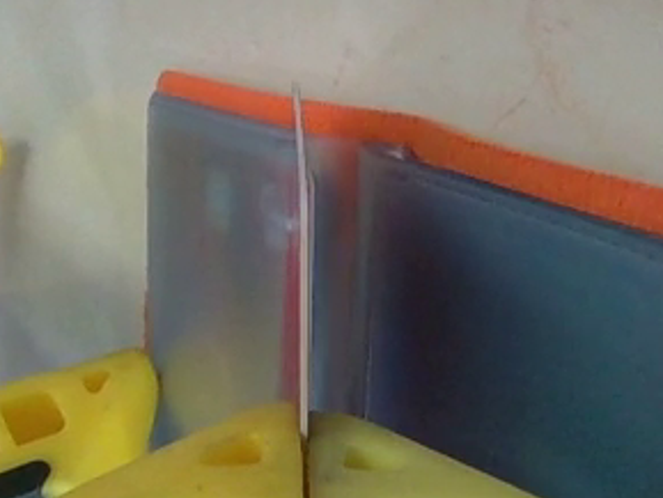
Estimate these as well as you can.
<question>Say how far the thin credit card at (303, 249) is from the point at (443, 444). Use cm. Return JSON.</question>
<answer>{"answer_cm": 3.5}</answer>
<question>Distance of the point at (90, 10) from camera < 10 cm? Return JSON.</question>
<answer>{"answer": false}</answer>
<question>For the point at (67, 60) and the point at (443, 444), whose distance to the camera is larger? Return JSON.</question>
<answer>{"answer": "point at (67, 60)"}</answer>
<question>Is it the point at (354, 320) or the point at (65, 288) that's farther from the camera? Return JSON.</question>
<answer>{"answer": "point at (65, 288)"}</answer>
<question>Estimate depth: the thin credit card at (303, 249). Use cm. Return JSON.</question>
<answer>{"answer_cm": 13.8}</answer>
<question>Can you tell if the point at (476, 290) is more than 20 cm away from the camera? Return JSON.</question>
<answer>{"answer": false}</answer>
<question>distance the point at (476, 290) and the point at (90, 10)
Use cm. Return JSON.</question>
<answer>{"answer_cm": 13.5}</answer>
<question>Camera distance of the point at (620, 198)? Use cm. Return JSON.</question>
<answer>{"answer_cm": 10.6}</answer>
